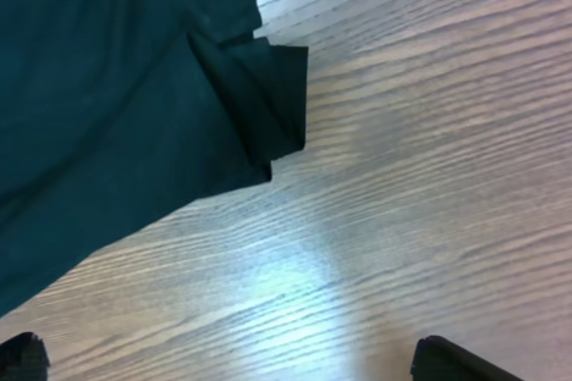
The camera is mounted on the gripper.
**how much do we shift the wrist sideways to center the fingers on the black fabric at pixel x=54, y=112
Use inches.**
Lining my fingers up with the black fabric at pixel x=54, y=112 takes a sideways move of 5.0 inches left.

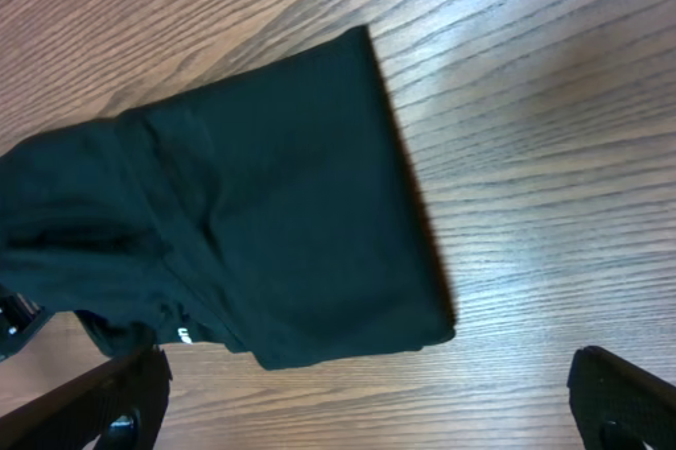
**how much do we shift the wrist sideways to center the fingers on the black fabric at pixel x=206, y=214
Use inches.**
Lining my fingers up with the black fabric at pixel x=206, y=214 takes a sideways move of 4.7 inches left.

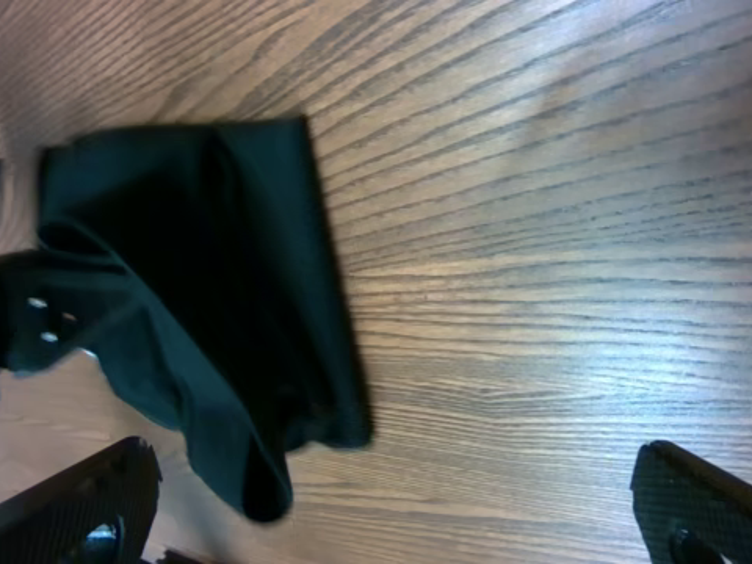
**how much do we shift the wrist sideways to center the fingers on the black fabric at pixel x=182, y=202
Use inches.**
Lining my fingers up with the black fabric at pixel x=182, y=202 takes a sideways move of 4.6 inches left.

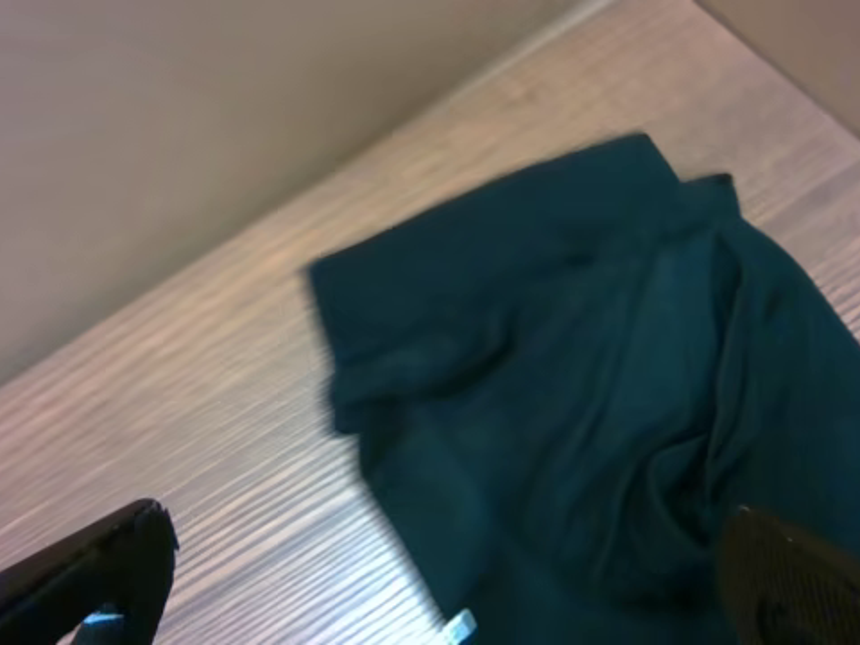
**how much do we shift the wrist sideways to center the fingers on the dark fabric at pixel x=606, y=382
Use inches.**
Lining my fingers up with the dark fabric at pixel x=606, y=382 takes a sideways move of 2.9 inches right.

